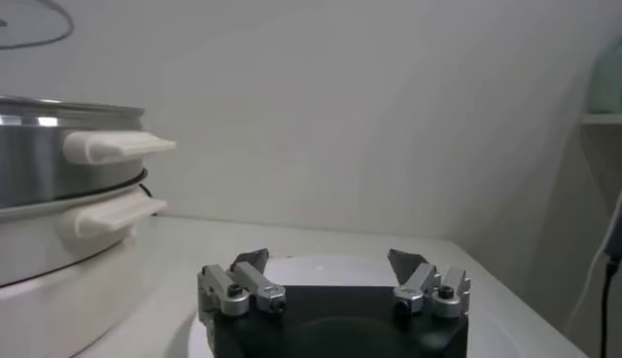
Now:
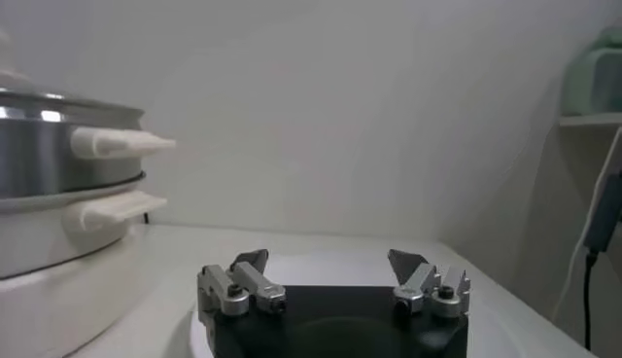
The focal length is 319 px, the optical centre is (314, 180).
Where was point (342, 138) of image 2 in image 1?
[352, 134]
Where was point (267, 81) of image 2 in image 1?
[276, 73]
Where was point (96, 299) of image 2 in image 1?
[96, 303]
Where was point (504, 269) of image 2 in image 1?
[516, 272]
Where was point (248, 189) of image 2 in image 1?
[255, 184]
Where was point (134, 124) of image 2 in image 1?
[135, 123]
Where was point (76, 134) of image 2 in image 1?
[68, 140]
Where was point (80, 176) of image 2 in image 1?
[76, 182]
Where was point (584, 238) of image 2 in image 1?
[605, 246]
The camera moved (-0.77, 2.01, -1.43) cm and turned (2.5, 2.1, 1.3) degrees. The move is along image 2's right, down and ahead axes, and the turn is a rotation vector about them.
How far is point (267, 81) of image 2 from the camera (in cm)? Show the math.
In image 1: (276, 73)
Lens distortion: small
Corrected for the turn = (276, 73) rotated by (-2.5, -2.1, -1.3) degrees = (262, 89)
Parallax in y = 89 − 81 = 8 px, too small to triangulate
Depth ≈ 63.6 cm
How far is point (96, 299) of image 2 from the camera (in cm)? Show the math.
In image 1: (96, 303)
Lens distortion: small
Corrected for the turn = (96, 303) rotated by (-2.5, -2.1, -1.3) degrees = (77, 328)
Parallax in y = 328 − 299 = 29 px
Pixels from centre = 328 − 180 = 148 px
Depth = (focal length × move down − pixels from centre × move ahead) ÷ parallax = (319 × 2.01 − 148 × (-1.43)) ÷ 29 = (641.19 − (-211.64)) ÷ 29 = 852.83 ÷ 29 = 29.4 cm
